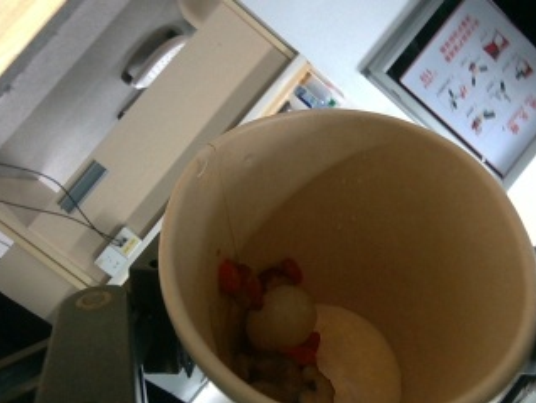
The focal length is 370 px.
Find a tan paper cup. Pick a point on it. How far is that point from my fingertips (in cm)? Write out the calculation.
Where the fingertips would meet: at (324, 223), depth ≈ 11.2 cm
Tan paper cup: at (334, 189), depth ≈ 11.7 cm
Forward = object depth - fingertip depth = 11.7 - 11.2 = 0.5 cm
Right of the fingertips ≈ 0.4 cm
Down from the fingertips ≈ -1.1 cm
Distance = √(forward² + right² + down²) = √(0.5² + 0.4² + (-1.1)²) = 1.3 cm
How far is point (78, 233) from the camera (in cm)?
135.6
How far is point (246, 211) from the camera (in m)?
0.105
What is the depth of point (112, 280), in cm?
135.7
